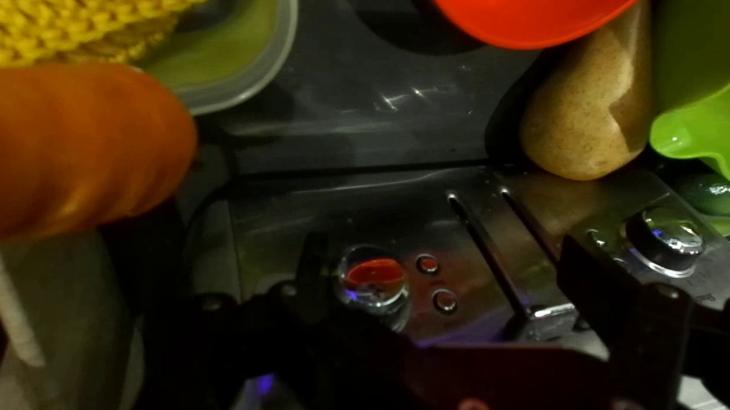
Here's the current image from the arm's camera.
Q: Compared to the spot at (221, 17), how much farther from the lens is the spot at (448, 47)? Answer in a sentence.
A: The camera's distance to the spot at (448, 47) is greater than its distance to the spot at (221, 17) by 83 mm.
